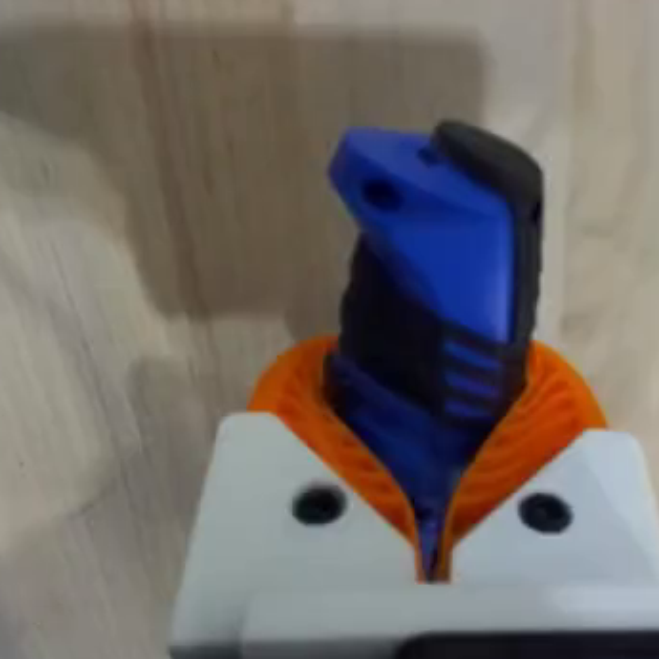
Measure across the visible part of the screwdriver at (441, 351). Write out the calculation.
True span: about 4.7 cm
Opposite edges: (335, 349), (528, 353)
Apparent span = sqrt((528 - 335)^2 + (353 - 349)^2) = 193 px
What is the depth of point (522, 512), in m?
0.138
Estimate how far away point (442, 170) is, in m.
0.151
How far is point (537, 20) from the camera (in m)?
0.225
